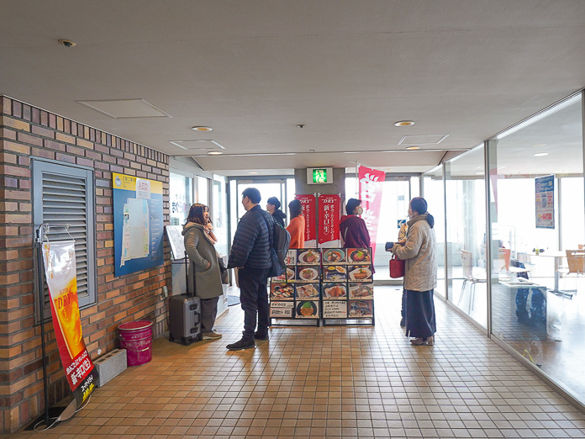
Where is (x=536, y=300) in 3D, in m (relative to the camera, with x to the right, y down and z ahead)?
(2.33, 0.77, 3.65)

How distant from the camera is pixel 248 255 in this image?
457cm

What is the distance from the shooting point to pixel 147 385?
12.1ft

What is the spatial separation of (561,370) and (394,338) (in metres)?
1.84

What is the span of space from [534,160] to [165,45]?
3201 mm

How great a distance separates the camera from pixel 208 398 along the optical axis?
335 cm

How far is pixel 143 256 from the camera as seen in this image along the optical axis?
186 inches

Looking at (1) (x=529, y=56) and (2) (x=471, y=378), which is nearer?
(1) (x=529, y=56)

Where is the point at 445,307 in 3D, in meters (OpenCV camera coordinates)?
(2.45, 1.40, 6.24)

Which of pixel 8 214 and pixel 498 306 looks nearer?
pixel 8 214

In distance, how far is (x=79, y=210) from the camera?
374cm

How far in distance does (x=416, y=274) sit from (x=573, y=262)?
5.39ft

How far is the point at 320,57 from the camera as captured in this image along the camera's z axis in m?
2.22

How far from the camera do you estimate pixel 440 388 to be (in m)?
3.29

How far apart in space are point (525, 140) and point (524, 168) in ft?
0.89

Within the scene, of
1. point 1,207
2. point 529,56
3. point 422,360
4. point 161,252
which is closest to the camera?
point 529,56

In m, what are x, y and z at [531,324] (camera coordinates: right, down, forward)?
(2.31, 1.01, 3.71)

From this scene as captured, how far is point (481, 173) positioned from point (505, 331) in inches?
74.1

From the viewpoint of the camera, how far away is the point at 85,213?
3.81m

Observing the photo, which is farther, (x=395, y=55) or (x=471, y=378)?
(x=471, y=378)

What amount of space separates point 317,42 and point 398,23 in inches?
16.5

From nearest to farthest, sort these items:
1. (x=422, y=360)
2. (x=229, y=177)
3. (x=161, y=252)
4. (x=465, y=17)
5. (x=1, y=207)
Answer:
1. (x=465, y=17)
2. (x=1, y=207)
3. (x=422, y=360)
4. (x=161, y=252)
5. (x=229, y=177)

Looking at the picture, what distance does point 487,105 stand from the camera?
3.13 meters
